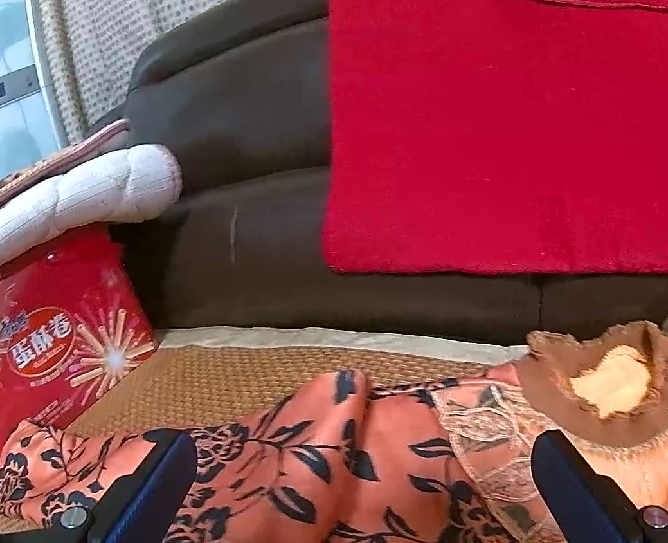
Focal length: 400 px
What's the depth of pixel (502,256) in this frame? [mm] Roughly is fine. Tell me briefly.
The depth is 362 mm.
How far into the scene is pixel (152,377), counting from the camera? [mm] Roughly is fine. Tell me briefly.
443 mm from the camera.
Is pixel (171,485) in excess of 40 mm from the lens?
Yes.
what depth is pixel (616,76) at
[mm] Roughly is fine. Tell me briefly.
Maybe 309 mm.
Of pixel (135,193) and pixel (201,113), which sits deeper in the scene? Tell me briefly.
Looks like pixel (201,113).
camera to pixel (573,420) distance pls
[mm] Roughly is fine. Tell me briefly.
Looks like 220 mm.
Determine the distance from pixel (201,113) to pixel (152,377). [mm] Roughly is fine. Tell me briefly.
They're about 403 mm apart.
